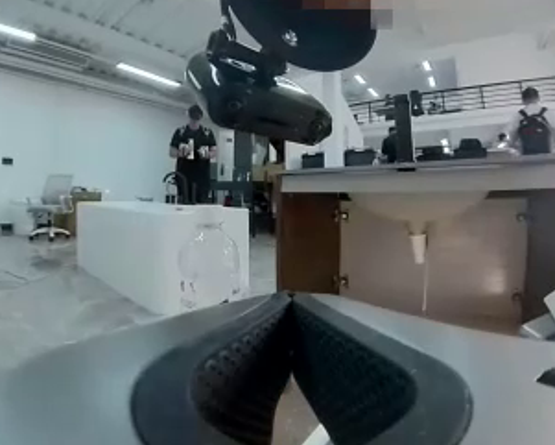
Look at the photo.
The distance from the camera to point (506, 61) is 5.71 meters.
Point (128, 111) and point (91, 248) differ in depth, and the closer of them is point (91, 248).
A string stretched from point (37, 133) to point (124, 48) would measure 2.14 meters.
Point (519, 72) is more remote from the camera than point (124, 48) by 2.34 meters.
Of point (37, 133) and point (129, 115), the lower depth value goes to point (37, 133).
